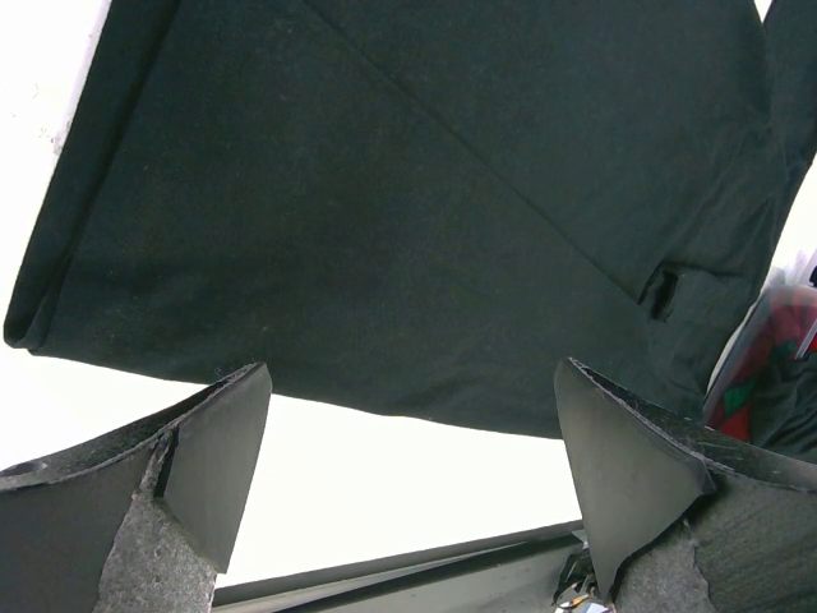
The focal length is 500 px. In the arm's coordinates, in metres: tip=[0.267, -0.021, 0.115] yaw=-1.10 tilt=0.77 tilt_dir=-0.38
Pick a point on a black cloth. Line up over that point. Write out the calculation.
Black cloth: pixel (404, 204)
Spot straight below the gripper: (274, 275)
Gap right in the image: about 0.073 m
Gap up in the image: about 0.024 m
Image right, in the arm's axes = (cos(yaw), sin(yaw)) = (cos(-1.10), sin(-1.10)) = (0.454, -0.891)
Image up, in the arm's axes = (-sin(yaw), cos(yaw)) = (0.891, 0.454)
Move = gap right * image right + gap up * image up = 0.073 * (0.454, -0.891) + 0.024 * (0.891, 0.454) = (0.055, -0.054) m
Goal = tip + move = (0.267, -0.021) + (0.055, -0.054) = (0.322, -0.075) m
Distance to move = sqrt(0.055^2 + (-0.054)^2) = 0.077 m
Lined up before the move (within 0.02 m)? 0.077 >= 0.02, so no
